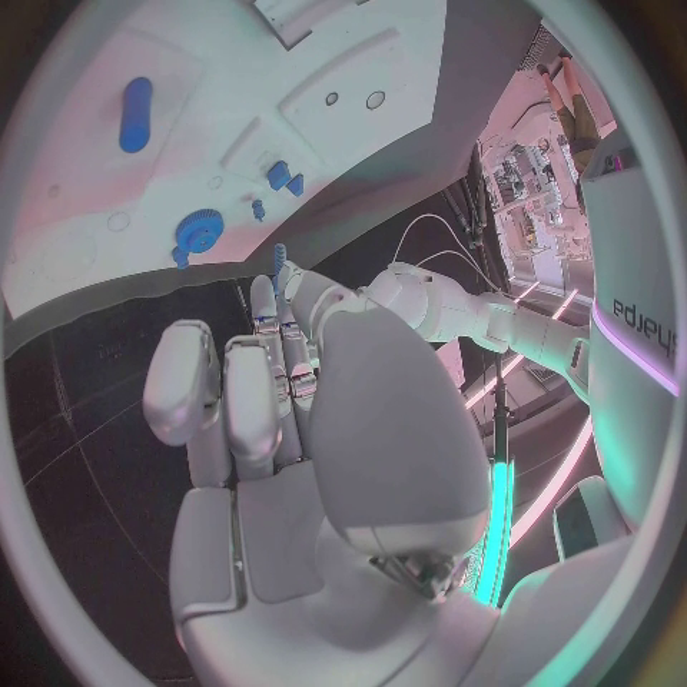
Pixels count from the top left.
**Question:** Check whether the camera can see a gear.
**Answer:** Yes.

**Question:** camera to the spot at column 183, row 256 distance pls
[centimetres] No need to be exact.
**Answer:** ~20 cm.

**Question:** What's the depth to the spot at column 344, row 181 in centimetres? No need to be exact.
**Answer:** ~28 cm.

